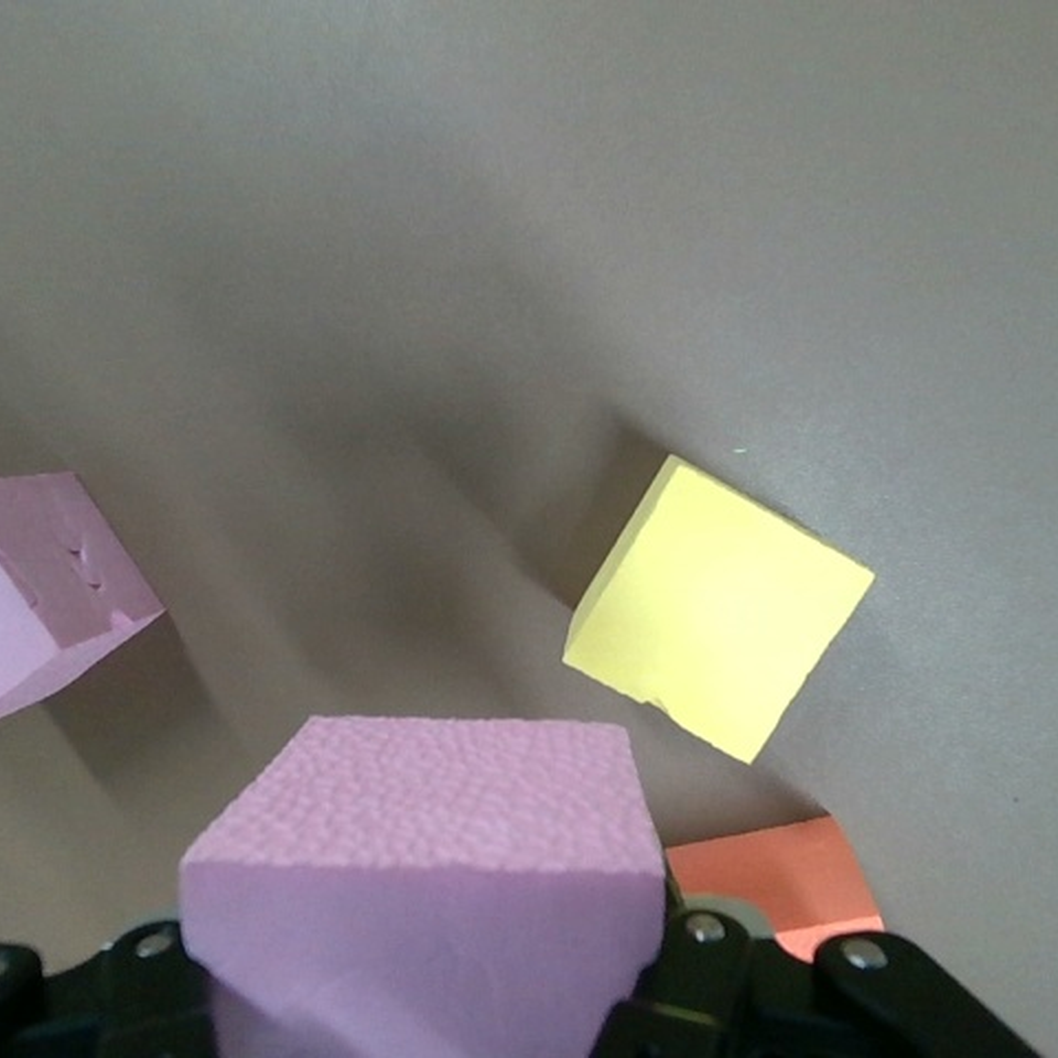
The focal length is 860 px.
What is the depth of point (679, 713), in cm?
23.1
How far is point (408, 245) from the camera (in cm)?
28.2
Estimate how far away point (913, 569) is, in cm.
27.0
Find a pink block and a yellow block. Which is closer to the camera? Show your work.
Pink block: pixel (5, 585), depth ≈ 25.2 cm
Yellow block: pixel (715, 605), depth ≈ 22.5 cm
Comparison: 22.5 < 25.2
Closer: yellow block
